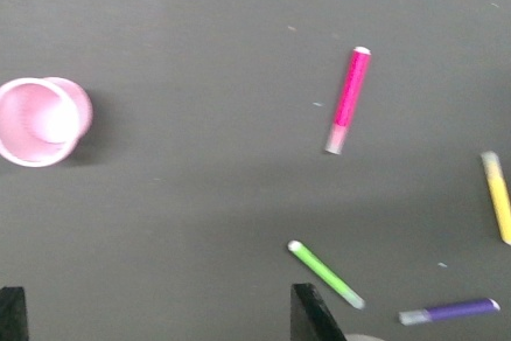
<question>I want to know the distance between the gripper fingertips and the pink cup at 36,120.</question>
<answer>16.6 inches.</answer>
